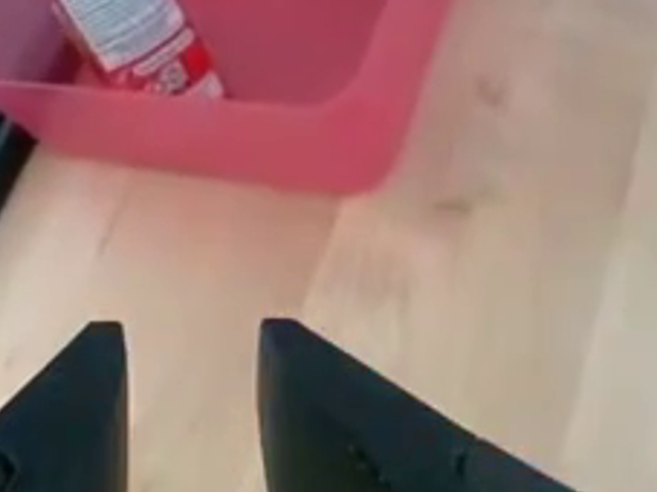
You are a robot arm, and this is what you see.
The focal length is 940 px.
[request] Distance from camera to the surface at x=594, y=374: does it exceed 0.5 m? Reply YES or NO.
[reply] NO.
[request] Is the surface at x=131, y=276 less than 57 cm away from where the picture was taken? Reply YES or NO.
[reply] YES.
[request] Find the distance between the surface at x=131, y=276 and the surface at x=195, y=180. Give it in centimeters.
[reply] Around 4.9 cm.
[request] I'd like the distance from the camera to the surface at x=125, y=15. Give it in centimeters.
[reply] Around 33.6 cm.
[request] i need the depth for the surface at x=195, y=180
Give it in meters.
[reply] Around 0.392 m.
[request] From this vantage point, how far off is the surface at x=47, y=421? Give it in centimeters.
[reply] Around 7.6 cm.
